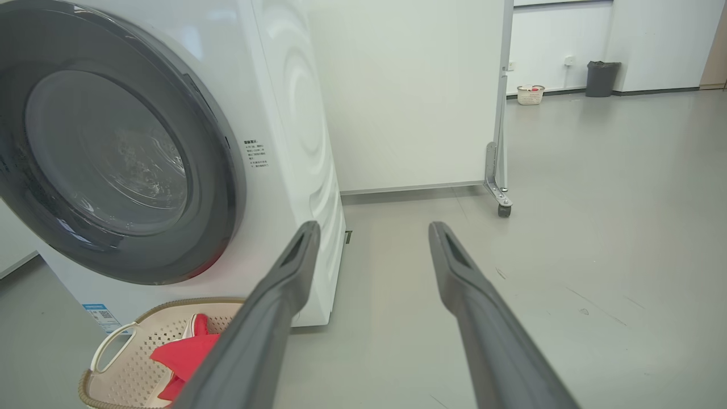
Q1. Estimate the camera's range to the spot at pixel (271,30).
1. 0.447 m
2. 0.243 m
A1. 1

Q2. What distance separates the spot at pixel (200,180) from the camera?
1. 0.450 m
2. 0.272 m
A2. 1

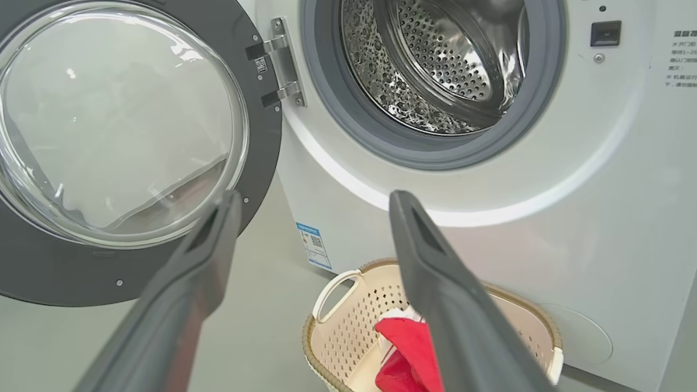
Q3. Estimate the camera's range to the spot at pixel (251,128).
1. 2.618 m
2. 1.194 m
3. 0.545 m
4. 0.249 m
A3. 3

Q4. What distance separates the spot at pixel (144,126) from the camera?
1. 0.824 m
2. 0.425 m
A4. 2

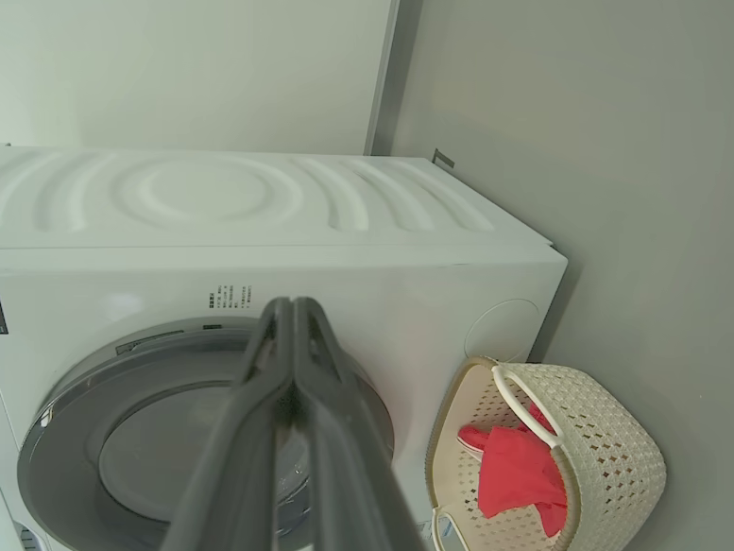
Q5. Estimate the camera's range to the spot at pixel (465,398).
1. 1.201 m
2. 0.595 m
A5. 2

Q6. What distance separates the spot at pixel (430,362) from the camera?
1. 4.887 m
2. 0.578 m
3. 1.178 m
4. 2.399 m
A6. 2

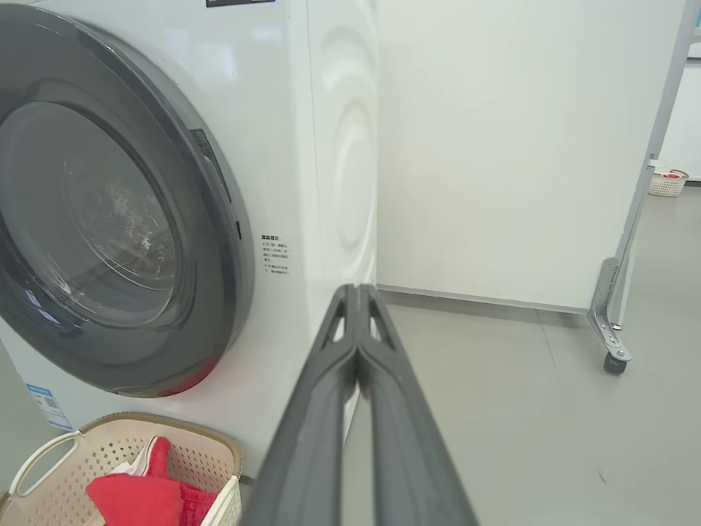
Q7. Estimate the camera's range to the spot at pixel (128,344).
1. 2.020 m
2. 0.473 m
3. 1.246 m
4. 0.768 m
A7. 2

Q8. What distance separates the spot at pixel (212,113) from the camera?
1. 0.351 m
2. 0.767 m
A8. 1

